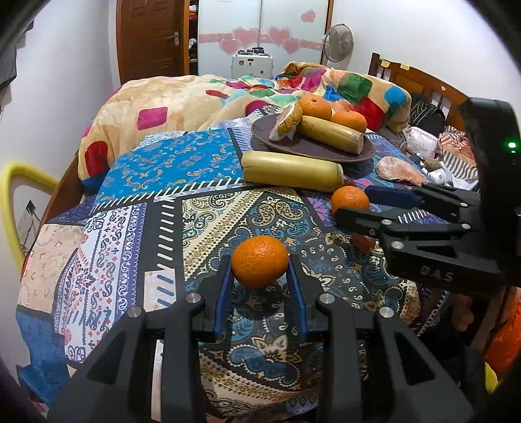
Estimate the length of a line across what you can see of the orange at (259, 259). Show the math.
True size ≈ 2.8 cm
Edges: (250, 238), (269, 284)
Size in the image = sqrt((269 - 250)^2 + (284 - 238)^2) = 50 px
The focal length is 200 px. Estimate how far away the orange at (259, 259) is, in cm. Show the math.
Distance = focal length * true size / size in the image = 200 * 2.8 / 50 = 11.2 cm
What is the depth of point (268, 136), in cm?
28.0
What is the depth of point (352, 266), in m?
0.143
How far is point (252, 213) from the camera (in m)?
0.183
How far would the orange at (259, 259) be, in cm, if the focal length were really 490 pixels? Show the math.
Distance = focal length * true size / size in the image = 490 * 2.8 / 50 = 27.4 cm
